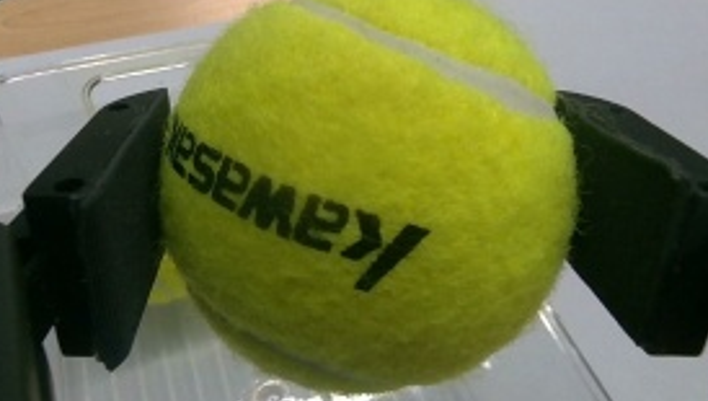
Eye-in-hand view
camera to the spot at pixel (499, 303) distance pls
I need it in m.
0.087
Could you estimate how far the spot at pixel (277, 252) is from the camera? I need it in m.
0.084
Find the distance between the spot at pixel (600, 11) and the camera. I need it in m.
0.404
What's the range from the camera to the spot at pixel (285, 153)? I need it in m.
0.080
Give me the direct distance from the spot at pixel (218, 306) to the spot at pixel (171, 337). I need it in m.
0.146
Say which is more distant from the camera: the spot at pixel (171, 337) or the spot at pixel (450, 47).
spot at pixel (171, 337)
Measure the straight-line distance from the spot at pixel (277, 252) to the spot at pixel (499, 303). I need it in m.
0.034
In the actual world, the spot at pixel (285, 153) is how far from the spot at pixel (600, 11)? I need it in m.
0.395
